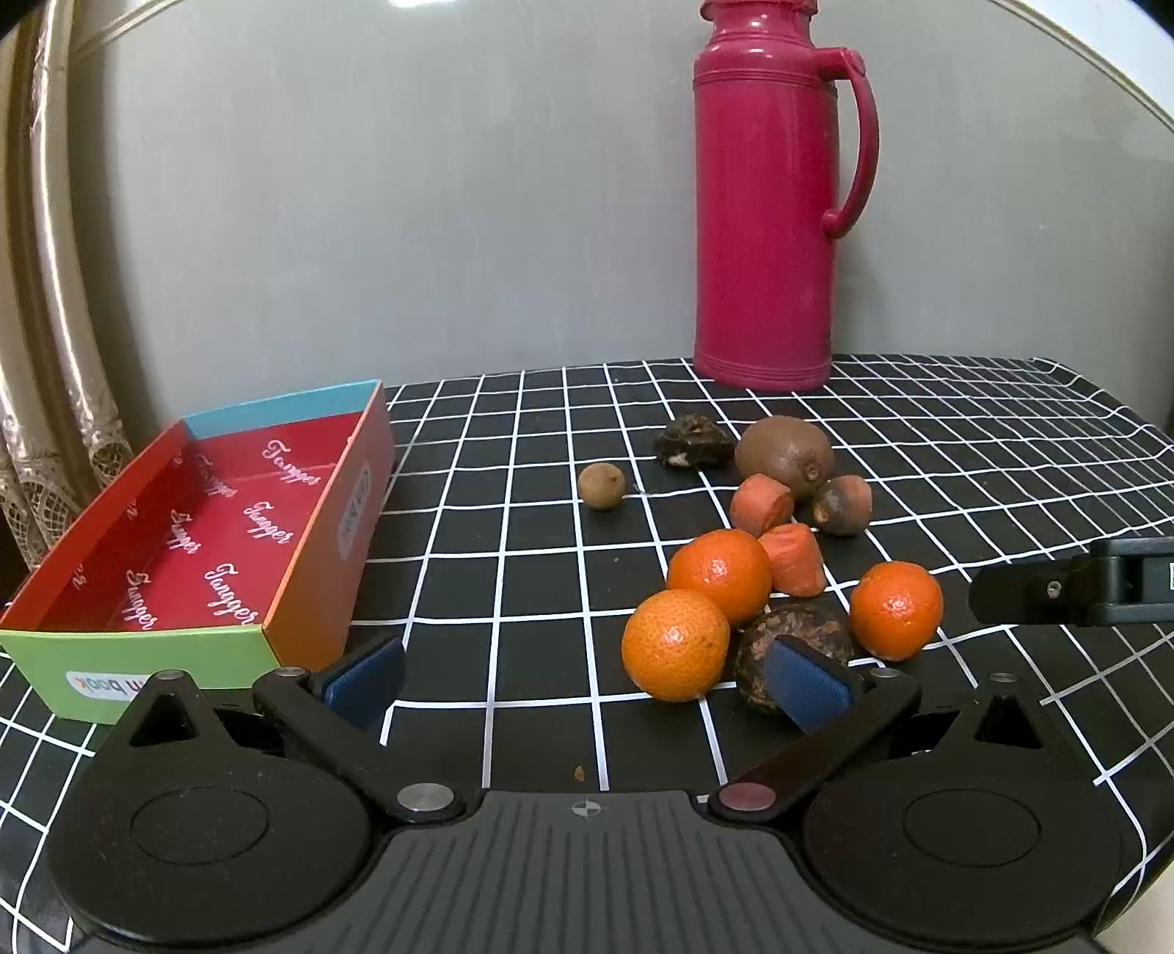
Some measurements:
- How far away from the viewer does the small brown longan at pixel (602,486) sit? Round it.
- 0.29 meters.
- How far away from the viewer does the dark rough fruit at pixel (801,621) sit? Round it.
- 0.18 meters.
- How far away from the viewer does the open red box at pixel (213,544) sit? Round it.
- 0.28 meters.
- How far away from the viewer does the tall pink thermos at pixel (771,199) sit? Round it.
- 0.37 meters.
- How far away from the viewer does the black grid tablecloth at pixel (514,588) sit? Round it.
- 0.25 meters.
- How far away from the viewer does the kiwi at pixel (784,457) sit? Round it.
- 0.28 meters.
